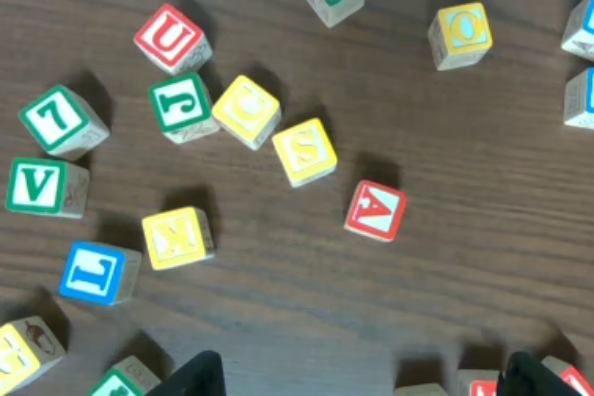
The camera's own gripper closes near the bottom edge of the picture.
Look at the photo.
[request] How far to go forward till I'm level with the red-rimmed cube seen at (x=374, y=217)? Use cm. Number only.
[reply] 19.3
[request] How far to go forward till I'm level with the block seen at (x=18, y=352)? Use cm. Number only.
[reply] 13.9
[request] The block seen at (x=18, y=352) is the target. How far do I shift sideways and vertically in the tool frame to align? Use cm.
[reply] left 18.4, down 12.2
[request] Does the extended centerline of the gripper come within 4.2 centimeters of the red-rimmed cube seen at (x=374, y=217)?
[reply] No.
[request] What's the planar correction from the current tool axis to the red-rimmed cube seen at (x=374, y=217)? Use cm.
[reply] right 1.0, down 6.7
